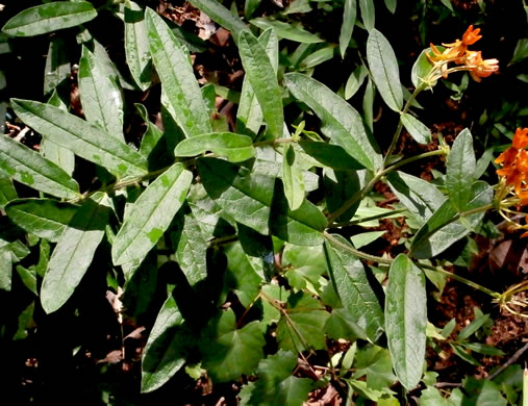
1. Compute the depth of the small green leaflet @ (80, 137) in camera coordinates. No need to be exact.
About 40 centimetres.
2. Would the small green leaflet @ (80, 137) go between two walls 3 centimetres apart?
yep
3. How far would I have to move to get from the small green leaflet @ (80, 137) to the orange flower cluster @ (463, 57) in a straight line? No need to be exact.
Around 19 centimetres.
